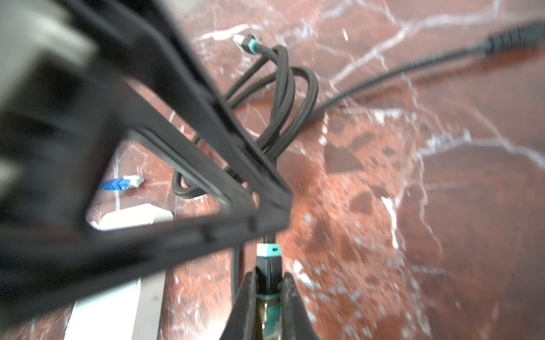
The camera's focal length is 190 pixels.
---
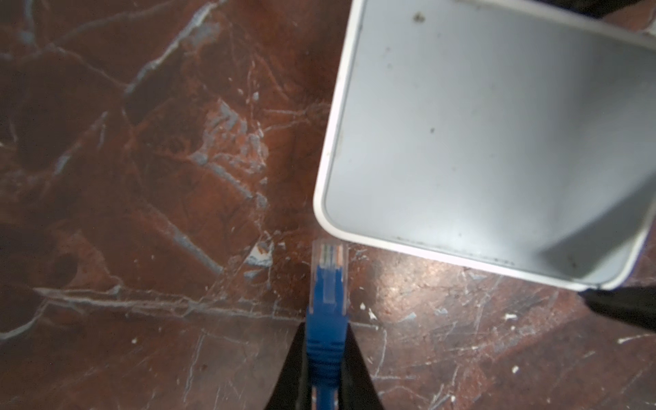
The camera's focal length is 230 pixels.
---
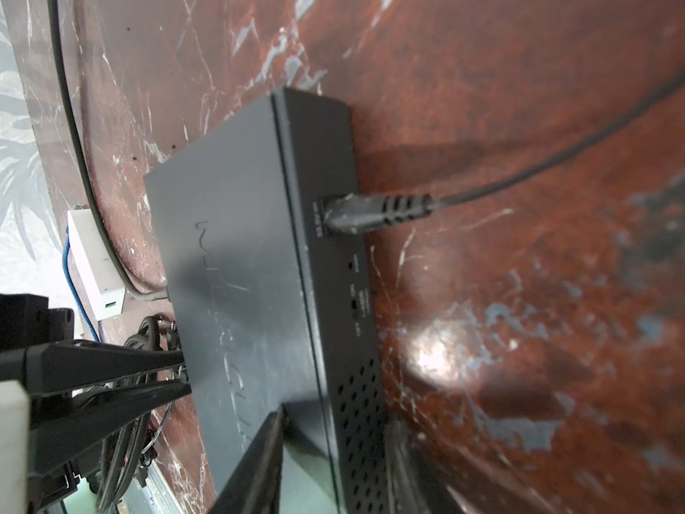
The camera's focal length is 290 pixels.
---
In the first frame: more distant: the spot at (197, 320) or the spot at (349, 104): spot at (349, 104)
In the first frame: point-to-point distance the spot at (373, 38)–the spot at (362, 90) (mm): 56
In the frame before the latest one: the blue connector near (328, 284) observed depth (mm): 72
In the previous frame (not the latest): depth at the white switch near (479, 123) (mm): 66
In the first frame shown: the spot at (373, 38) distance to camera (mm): 173
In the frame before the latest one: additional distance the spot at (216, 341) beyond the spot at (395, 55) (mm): 37
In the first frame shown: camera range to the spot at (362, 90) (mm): 157
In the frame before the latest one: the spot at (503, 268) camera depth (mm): 73
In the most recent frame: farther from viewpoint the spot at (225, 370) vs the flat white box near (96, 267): flat white box near (96, 267)
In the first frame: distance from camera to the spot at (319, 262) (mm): 122
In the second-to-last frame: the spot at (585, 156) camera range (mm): 67
